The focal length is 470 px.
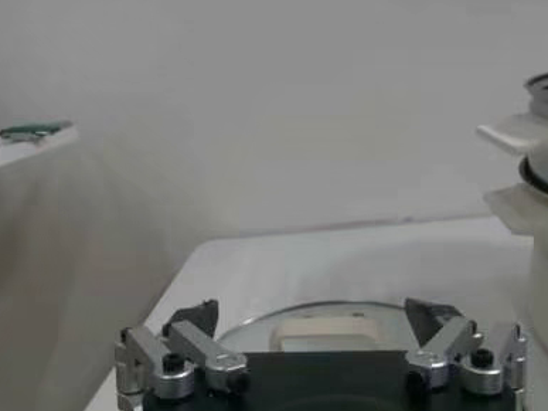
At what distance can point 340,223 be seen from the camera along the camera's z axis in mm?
707

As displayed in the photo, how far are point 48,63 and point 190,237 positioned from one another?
1.089 feet

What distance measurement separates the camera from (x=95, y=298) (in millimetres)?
799

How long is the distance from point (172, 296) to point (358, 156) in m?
0.32

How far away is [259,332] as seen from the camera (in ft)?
1.53

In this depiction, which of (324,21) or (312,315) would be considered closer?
(312,315)

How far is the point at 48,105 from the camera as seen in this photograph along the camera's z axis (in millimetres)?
708

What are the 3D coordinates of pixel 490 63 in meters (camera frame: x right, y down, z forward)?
(0.291, -0.191, 0.610)

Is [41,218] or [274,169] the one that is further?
[41,218]

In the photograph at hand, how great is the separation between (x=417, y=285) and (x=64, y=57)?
0.58 m

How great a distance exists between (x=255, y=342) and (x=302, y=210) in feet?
0.96

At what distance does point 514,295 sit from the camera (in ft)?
1.54

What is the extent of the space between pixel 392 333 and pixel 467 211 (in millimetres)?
325

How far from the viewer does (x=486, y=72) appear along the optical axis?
2.018 ft

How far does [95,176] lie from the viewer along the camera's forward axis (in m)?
0.73

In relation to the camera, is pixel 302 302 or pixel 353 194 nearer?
pixel 302 302

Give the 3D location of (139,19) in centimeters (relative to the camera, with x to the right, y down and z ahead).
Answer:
(-18.8, -26.1, 65.2)

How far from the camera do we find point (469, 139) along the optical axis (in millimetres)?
646

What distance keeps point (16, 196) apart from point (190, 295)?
1.265 feet

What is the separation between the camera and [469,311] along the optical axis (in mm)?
457

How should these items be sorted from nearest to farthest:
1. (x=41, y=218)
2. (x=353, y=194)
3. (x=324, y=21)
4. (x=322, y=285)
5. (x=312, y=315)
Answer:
(x=312, y=315) < (x=322, y=285) < (x=324, y=21) < (x=353, y=194) < (x=41, y=218)

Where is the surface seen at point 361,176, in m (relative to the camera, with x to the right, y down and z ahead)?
(0.129, -0.043, 0.681)

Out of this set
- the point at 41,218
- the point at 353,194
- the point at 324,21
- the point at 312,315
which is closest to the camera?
the point at 312,315
